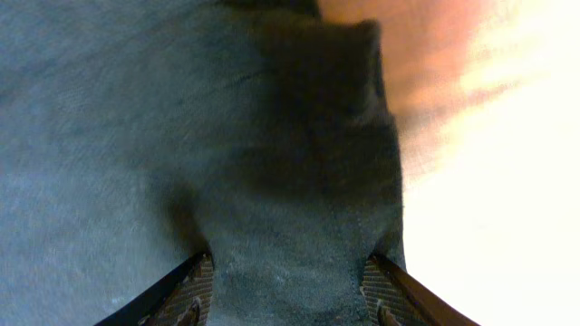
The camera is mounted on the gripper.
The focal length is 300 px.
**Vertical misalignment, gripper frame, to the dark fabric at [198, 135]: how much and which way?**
4.4 cm up.

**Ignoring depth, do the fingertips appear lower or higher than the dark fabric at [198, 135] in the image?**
Lower.

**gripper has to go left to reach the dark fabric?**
Yes.

